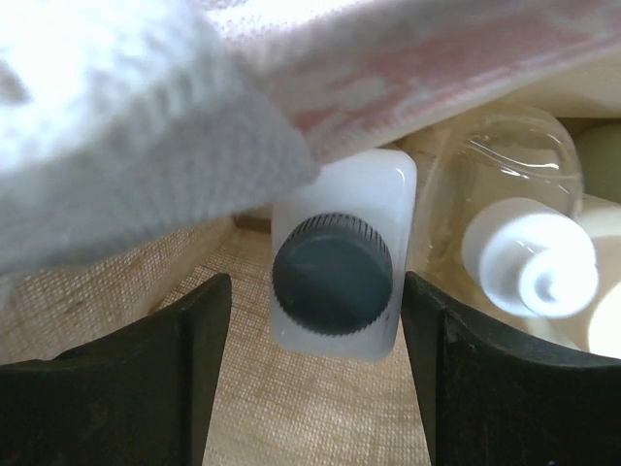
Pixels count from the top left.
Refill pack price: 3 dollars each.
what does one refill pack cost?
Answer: One refill pack costs 3 dollars.
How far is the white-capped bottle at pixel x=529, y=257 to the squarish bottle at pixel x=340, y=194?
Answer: 5.4 cm
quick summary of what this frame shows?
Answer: Two dark gripper fingers on either side of a white bottle, with other bottles to the right and fabric around them.
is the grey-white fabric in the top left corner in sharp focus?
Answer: No, it looks soft and blurry.
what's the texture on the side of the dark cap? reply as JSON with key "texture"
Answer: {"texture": "ribbed"}
